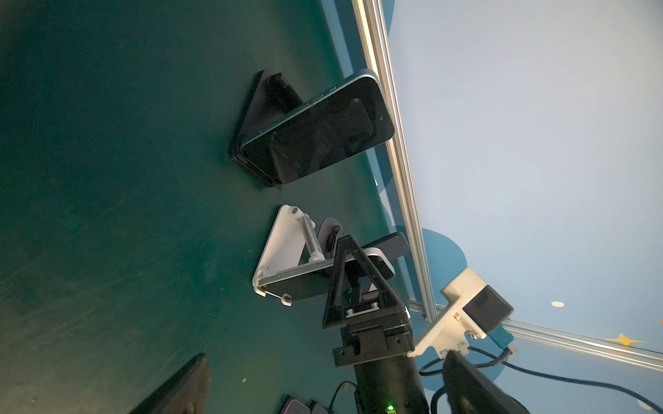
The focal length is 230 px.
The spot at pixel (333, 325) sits 181 millimeters from the camera.
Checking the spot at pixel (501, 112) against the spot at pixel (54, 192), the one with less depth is the spot at pixel (54, 192).
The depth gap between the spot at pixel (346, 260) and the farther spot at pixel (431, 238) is 427 millimeters.
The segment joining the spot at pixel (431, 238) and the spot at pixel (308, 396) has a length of 465 millimeters.
